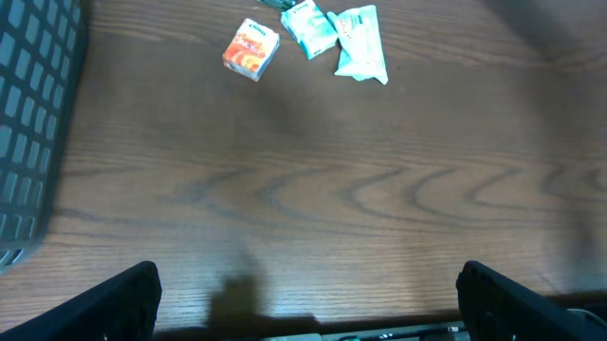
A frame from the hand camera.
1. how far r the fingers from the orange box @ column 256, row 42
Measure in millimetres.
394 mm.
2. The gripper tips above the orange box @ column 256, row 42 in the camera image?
No.
